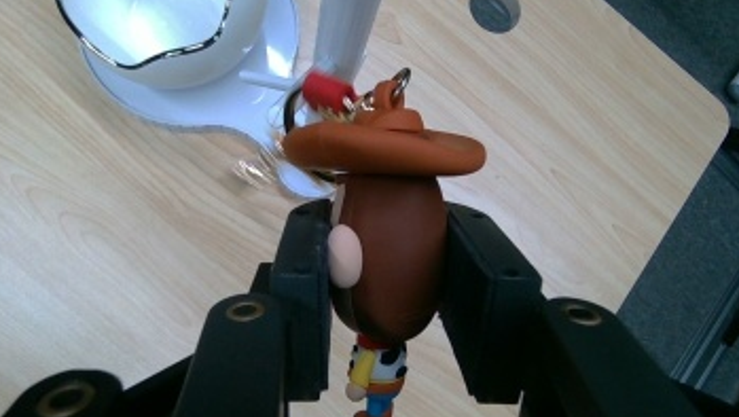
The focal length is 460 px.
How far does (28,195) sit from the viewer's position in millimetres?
325

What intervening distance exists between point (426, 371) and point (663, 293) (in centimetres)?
104.9

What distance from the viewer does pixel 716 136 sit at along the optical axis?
46.0cm

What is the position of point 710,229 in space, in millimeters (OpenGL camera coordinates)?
(871, -55, -1214)

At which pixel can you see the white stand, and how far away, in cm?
(348, 24), 16.5 cm

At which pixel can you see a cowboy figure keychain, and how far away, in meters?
[390, 246], 0.090 meters

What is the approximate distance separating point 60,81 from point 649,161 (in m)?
0.51

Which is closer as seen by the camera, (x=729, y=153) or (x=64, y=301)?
(x=64, y=301)

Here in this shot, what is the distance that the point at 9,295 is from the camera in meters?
0.31

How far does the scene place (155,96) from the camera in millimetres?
342

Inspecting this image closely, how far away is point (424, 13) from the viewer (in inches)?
16.37

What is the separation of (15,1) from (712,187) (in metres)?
1.47

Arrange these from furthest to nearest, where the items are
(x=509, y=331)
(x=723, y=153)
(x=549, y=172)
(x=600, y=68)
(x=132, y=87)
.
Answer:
(x=723, y=153)
(x=600, y=68)
(x=549, y=172)
(x=132, y=87)
(x=509, y=331)

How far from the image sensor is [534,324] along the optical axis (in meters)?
0.07

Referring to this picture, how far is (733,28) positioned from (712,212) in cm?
52.6

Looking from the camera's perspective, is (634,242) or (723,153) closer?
(634,242)

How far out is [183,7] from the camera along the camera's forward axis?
34.6 cm

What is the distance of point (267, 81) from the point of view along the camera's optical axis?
0.26 m

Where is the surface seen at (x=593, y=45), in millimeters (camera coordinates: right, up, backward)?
(210, 153, -447)
